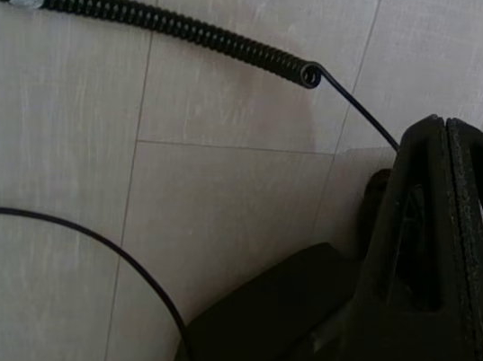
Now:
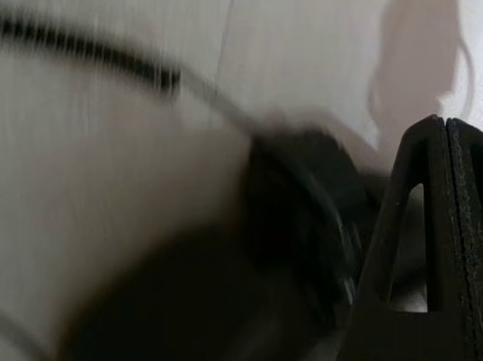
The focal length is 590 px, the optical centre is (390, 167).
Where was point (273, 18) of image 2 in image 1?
[399, 65]
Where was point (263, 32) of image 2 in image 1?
[390, 77]
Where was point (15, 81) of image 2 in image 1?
[199, 84]
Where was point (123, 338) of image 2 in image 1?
[238, 322]
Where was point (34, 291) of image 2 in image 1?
[173, 278]
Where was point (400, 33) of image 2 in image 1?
out of view
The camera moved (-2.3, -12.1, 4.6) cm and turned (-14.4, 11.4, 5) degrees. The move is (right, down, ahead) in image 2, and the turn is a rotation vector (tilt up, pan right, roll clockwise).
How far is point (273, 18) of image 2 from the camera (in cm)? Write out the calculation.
In image 1: (399, 65)
Lens distortion: small
Corrected for the turn = (399, 65) rotated by (14.4, -11.4, -5) degrees = (259, -97)
Shift in y = -97 − 18 = -115 px
Pixels from centre = -97 − 167 = -264 px
Depth = (focal length × move down − pixels from centre × move ahead) / shift = (590 × (-12.1) − (-264) × 4.6) / (-115) = (-7139 − (-1214.4)) / (-115) = -5924.6 / (-115) = 51.5 cm
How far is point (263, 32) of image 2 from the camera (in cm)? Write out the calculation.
In image 1: (390, 77)
Lens distortion: small
Corrected for the turn = (390, 77) rotated by (14.4, -11.4, -5) degrees = (250, -83)
Shift in y = -83 − 32 = -115 px
Pixels from centre = -83 − 167 = -250 px
Depth = (focal length × move down − pixels from centre × move ahead) / shift = (590 × (-12.1) − (-250) × 4.6) / (-115) = (-7139 − (-1150)) / (-115) = -5989 / (-115) = 52.1 cm
